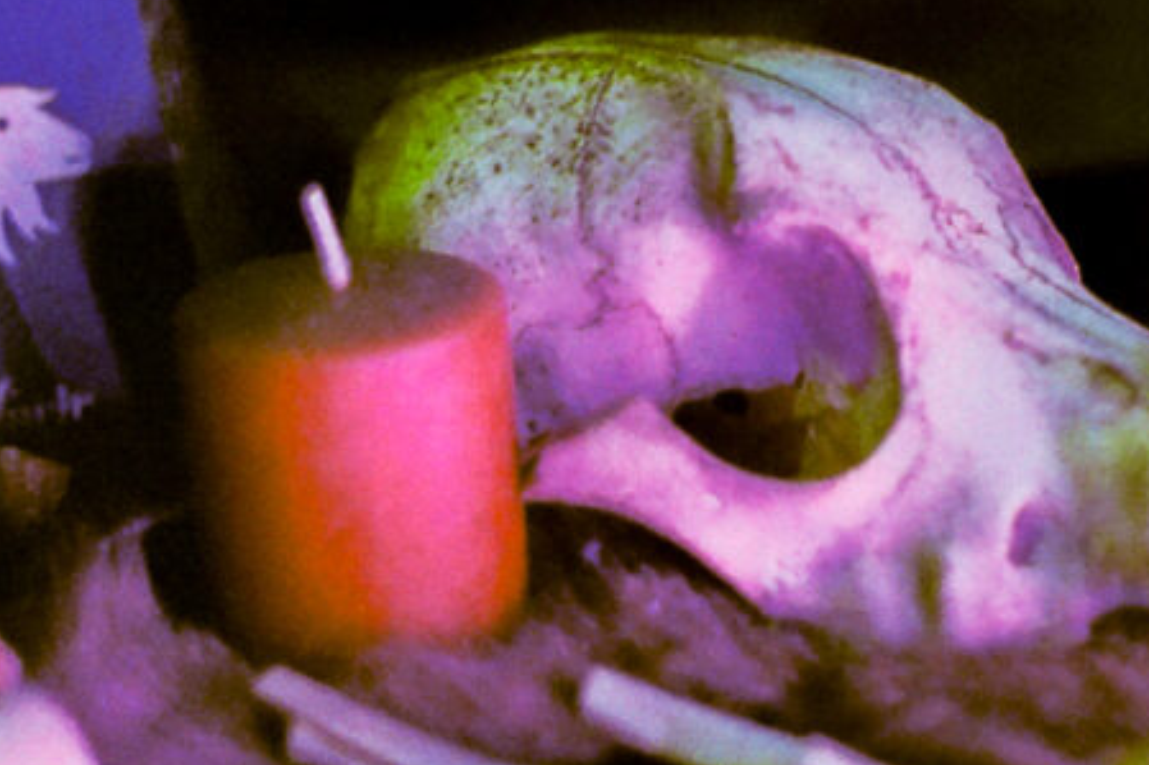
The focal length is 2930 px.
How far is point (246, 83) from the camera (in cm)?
45.0
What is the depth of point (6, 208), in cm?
38.8
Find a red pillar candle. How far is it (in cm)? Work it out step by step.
Location: (356, 446)
Edges: (310, 188), (390, 633)
Apparent size = √((390 - 310)² + (633 - 188)²) = 452 px
Physical size ≈ 5.3 cm
Distance = focal length · physical size / apparent size = 2930 · 5.3 / 452 = 34.4 cm
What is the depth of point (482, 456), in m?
0.348
